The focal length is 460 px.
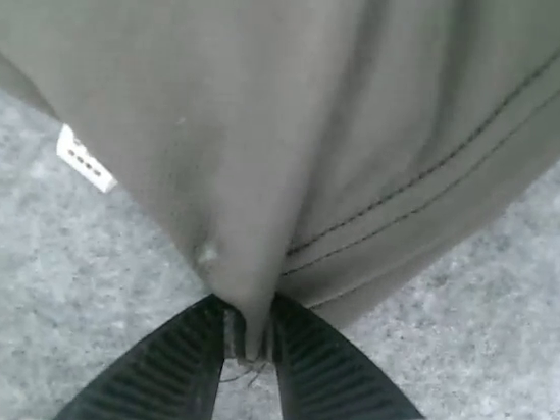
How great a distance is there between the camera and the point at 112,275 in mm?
114

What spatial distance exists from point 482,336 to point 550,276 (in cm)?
2.5

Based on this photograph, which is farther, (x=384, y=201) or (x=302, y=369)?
(x=384, y=201)

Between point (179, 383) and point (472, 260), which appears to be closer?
point (179, 383)

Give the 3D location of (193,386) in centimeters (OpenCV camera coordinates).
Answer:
(-1.7, 3.4, 8.9)

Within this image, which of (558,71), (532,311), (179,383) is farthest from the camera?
(532,311)

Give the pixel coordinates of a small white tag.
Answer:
[85,157]

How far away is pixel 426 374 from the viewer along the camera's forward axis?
13.8 centimetres

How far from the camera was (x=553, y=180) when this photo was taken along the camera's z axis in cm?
11.8

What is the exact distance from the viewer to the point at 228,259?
4.58 inches

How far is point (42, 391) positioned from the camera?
0.402ft

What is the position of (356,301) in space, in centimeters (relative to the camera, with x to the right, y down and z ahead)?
(2.0, 2.4, 12.0)

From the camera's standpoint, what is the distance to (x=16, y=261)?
0.109m

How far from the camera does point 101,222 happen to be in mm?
109

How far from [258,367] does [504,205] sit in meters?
0.076

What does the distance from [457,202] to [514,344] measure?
0.177 feet

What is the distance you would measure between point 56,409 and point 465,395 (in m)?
0.118

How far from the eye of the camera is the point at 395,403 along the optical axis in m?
0.084
